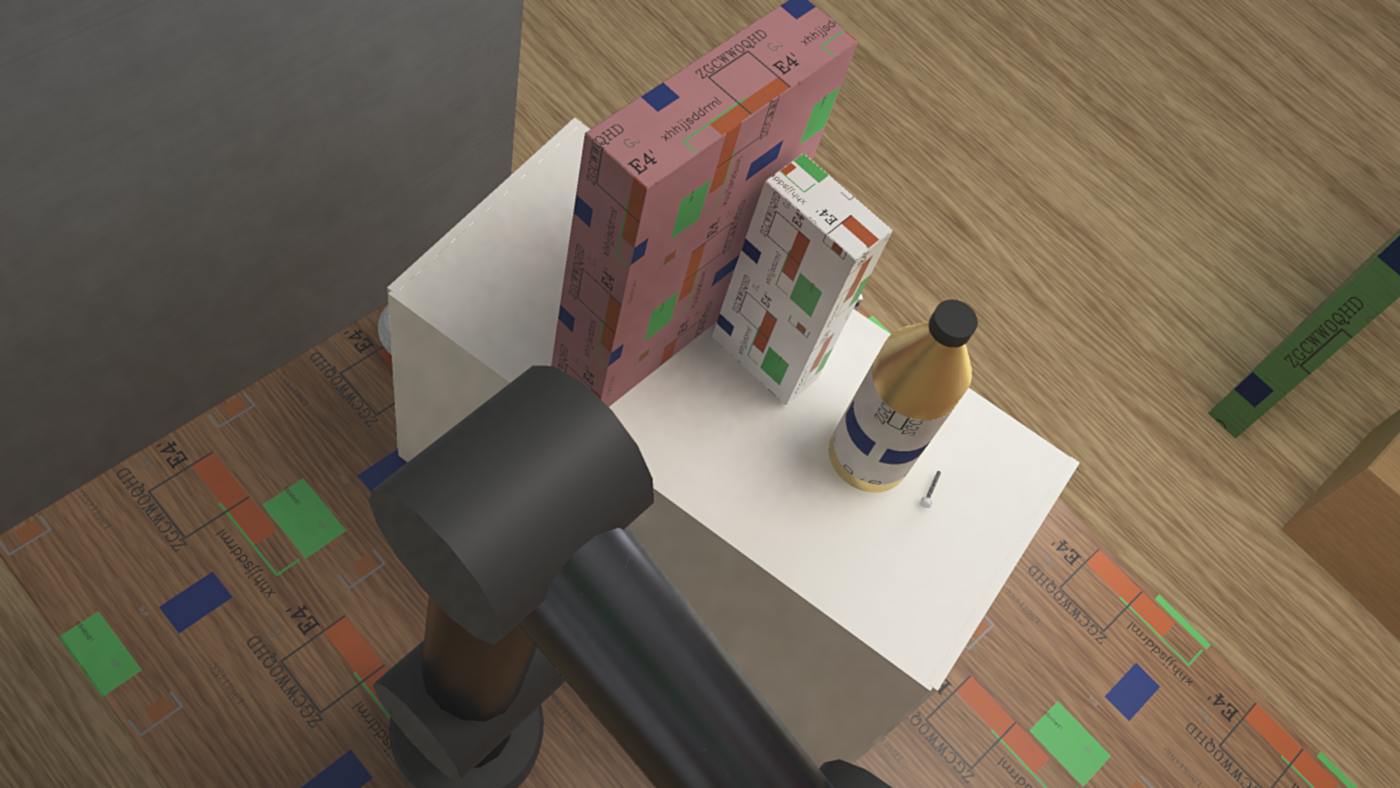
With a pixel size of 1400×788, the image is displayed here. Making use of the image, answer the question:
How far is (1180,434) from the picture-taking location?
2.224m

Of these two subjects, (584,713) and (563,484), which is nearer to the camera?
(563,484)

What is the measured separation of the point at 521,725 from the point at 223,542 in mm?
334

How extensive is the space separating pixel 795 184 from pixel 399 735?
593 mm

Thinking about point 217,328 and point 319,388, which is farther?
point 217,328

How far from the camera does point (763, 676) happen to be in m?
1.122

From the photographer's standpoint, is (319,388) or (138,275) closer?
(319,388)

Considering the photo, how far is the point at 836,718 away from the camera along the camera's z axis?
1.091 meters

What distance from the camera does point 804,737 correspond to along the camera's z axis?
1.164 metres

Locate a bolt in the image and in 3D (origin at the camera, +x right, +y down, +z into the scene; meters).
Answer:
(927,500), at (0.178, 0.083, 1.018)

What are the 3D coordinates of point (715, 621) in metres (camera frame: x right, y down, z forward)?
(0.013, 0.193, 1.102)

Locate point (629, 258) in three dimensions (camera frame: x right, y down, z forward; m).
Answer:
(-0.045, -0.087, 0.831)

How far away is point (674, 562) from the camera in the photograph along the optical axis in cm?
106.7

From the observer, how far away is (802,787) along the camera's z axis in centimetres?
71.9

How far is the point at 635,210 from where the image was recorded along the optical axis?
79.1cm

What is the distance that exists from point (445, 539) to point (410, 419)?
597mm

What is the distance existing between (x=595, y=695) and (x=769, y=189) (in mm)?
378

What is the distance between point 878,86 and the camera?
250.0cm

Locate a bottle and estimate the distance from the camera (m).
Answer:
[904, 399], 0.903 m
